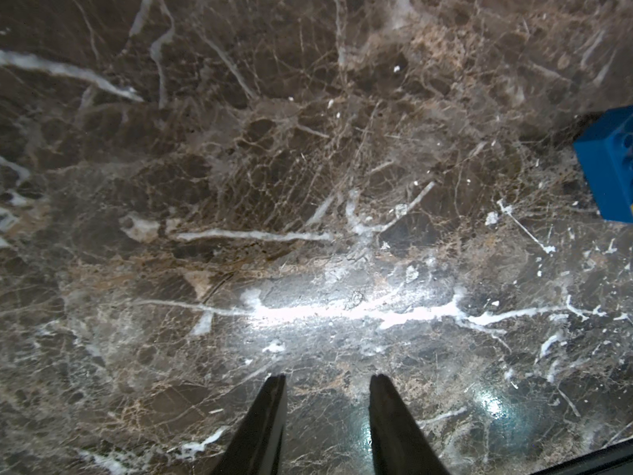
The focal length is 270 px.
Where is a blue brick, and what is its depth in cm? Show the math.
Pixel: (613, 147)
Edge pixels: (611, 109), (623, 221)
Apparent size = sqrt((623 - 611)^2 + (221 - 109)^2) = 113 px
Physical size ≈ 6.8 cm
Depth = focal length * physical size / apparent size = 270 * 6.8 / 113 = 16.2 cm
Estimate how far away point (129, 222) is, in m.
0.128
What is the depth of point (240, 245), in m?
0.141
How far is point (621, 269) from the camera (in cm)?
20.7
